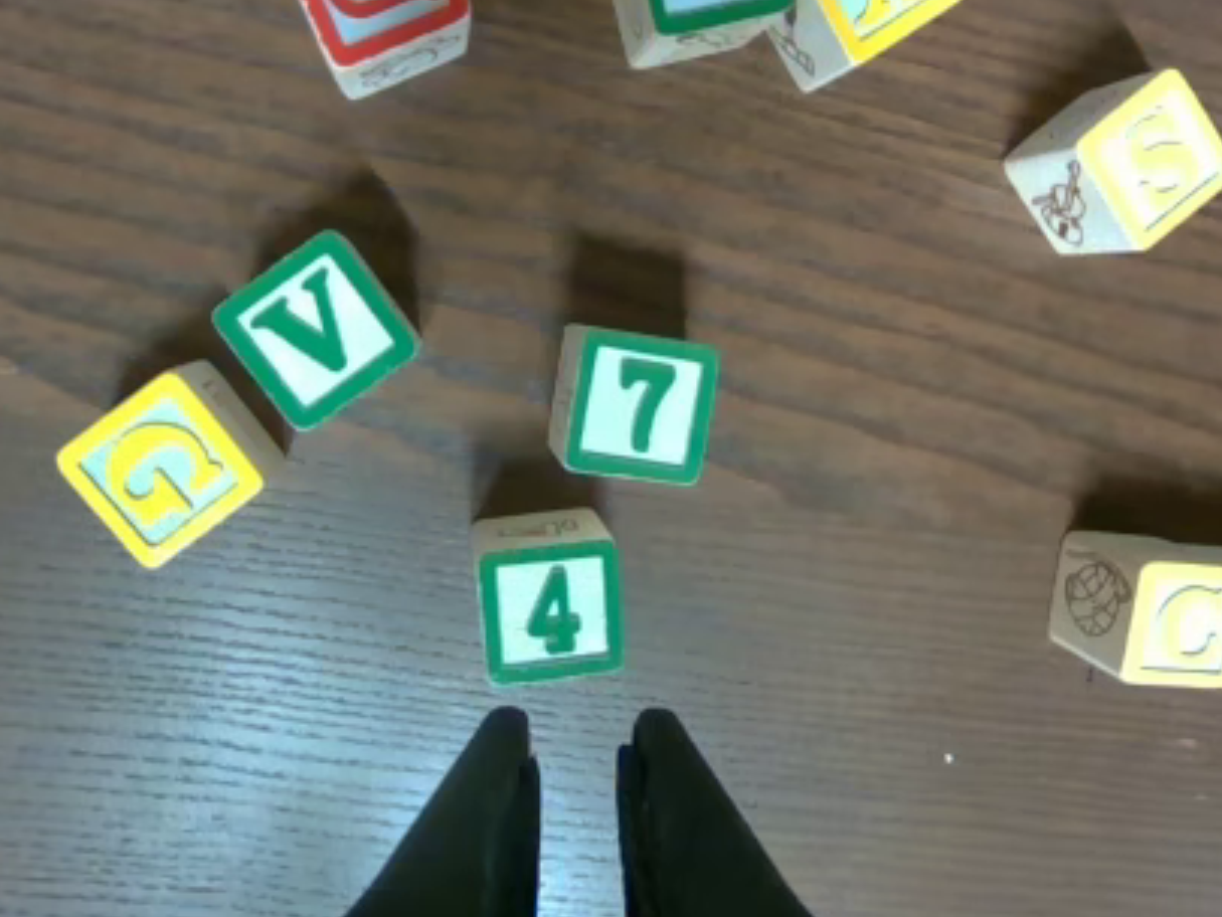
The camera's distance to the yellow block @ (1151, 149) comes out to 215 mm.
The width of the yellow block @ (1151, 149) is 29 mm.
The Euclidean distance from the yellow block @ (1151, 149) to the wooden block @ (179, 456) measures 217 mm.
